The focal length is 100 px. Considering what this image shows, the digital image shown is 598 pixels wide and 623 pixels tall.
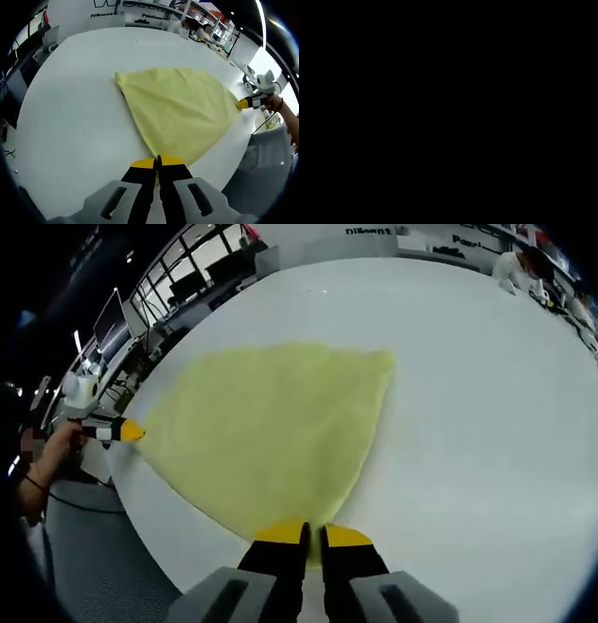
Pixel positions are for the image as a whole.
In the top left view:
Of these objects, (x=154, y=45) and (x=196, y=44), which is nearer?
(x=154, y=45)

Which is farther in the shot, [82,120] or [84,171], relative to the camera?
[82,120]

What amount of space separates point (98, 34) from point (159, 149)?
725mm

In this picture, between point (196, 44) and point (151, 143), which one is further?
point (196, 44)

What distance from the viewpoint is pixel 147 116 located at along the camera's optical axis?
6.14 inches

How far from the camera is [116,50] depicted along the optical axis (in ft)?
0.947

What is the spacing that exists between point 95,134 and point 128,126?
5.3 cm

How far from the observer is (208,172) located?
0.403 feet

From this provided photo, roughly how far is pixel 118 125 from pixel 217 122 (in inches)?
8.07

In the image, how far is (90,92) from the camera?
0.163 meters

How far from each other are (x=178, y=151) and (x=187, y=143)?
21 mm

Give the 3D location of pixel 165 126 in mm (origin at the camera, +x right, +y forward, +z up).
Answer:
(21, 154, -22)

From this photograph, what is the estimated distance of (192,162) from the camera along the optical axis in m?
0.130

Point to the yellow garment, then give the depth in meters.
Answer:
(177,112), 0.175 meters

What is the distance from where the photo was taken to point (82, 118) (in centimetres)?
13.3

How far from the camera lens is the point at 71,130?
11.6 cm

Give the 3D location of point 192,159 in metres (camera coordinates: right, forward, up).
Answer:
(0.064, 0.132, -0.075)

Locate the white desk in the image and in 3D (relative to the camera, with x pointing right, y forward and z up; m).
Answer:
(70,116), at (-0.140, 0.127, -0.009)

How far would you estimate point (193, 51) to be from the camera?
50.2cm
